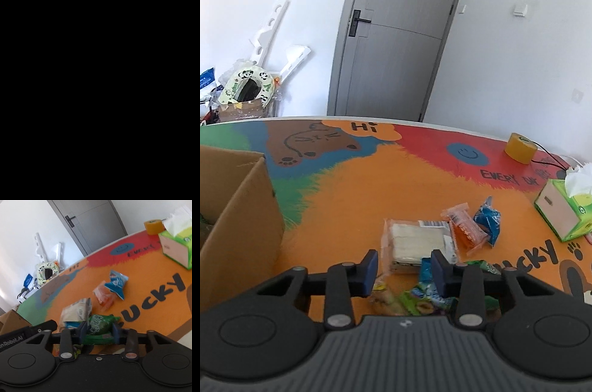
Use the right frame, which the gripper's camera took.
Q1. Based on this photo, what's the distance between the cardboard box seen at <241, 217> and the orange packet seen at <464, 229>? Round it.
A1. The distance of the cardboard box seen at <241, 217> from the orange packet seen at <464, 229> is about 0.21 m.

Q2. Which of the colourful table seen at <362, 196> or the cardboard box seen at <241, 217> is the shorter distance from the camera?
A2. Of the colourful table seen at <362, 196> and the cardboard box seen at <241, 217>, nearest the camera position is the cardboard box.

Q3. How far off is the orange packet seen at <464, 229> from whoever took this picture? Round it.
A3. Along the camera's viewing axis, the orange packet seen at <464, 229> is 0.23 m out.

Q4. Which one is farther, camera-wise: the yellow tape roll seen at <520, 147> or the blue packet seen at <489, 221>?
A4. Depth comparison of the yellow tape roll seen at <520, 147> and the blue packet seen at <489, 221>: the farther is the yellow tape roll.

Q5. Distance to the green tissue box seen at <570, 211> exceeds distance to the spot at <274, 267> by how much? Round it.
A5. Subtracting the depth of the spot at <274, 267> from that of the green tissue box seen at <570, 211> gives 0.09 m.

Q6. Say how much deeper the spot at <548, 115> sits than the spot at <467, 288>. Round it.
A6. How much farther the spot at <548, 115> is than the spot at <467, 288> from the camera: 0.64 m.

